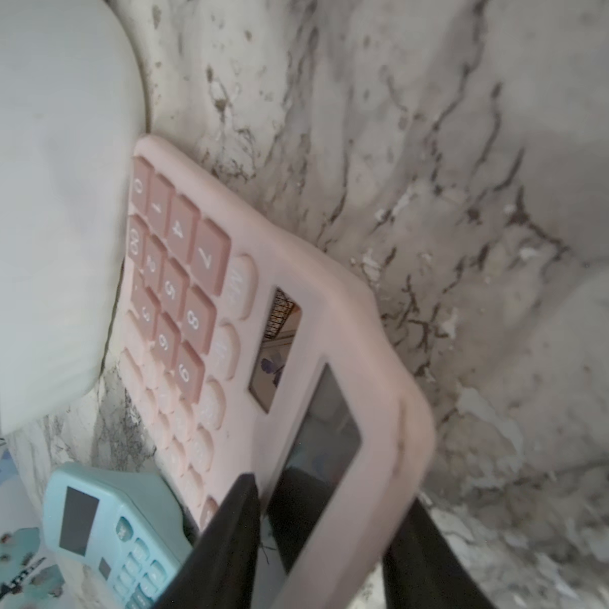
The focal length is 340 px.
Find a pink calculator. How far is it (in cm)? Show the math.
Pixel: (269, 381)
Edge pixels: (146, 136), (366, 575)
Size in pixels = √((366 - 146)² + (575 - 136)²) = 491 px
Actual size ≈ 13.7 cm
Distance from the camera = focal length · actual size / size in pixels = 340 · 13.7 / 491 = 9.5 cm
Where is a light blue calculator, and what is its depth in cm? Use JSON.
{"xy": [113, 516], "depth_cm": 18.6}
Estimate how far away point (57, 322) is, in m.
0.157
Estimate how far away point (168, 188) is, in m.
0.110
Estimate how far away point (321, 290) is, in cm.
7.1
